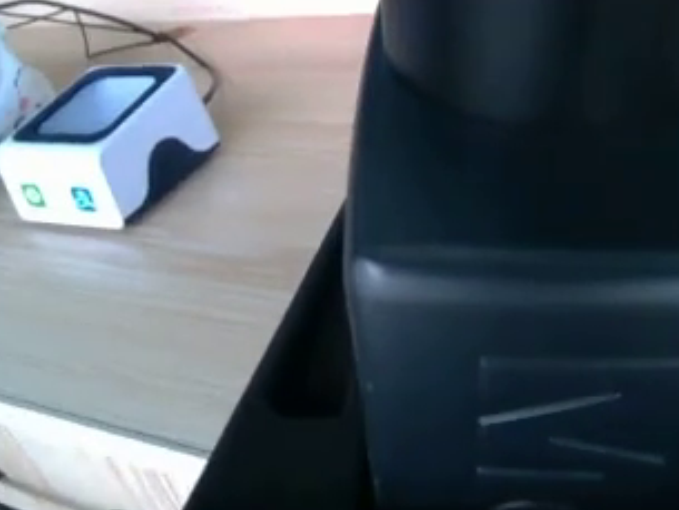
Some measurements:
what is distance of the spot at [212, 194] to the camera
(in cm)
50.8 cm.
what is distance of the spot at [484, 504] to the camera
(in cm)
7.0 cm.
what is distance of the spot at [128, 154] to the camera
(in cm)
49.4 cm.
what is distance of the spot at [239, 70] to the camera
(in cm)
69.1 cm.
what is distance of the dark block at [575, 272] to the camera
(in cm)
5.2 cm.
